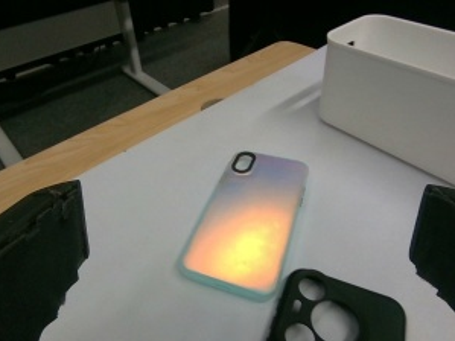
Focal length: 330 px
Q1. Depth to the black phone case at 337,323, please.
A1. 0.207 m from the camera.

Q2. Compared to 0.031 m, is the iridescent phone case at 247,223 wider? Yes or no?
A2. yes

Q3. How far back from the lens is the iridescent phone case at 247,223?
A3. I'd say 0.269 m.

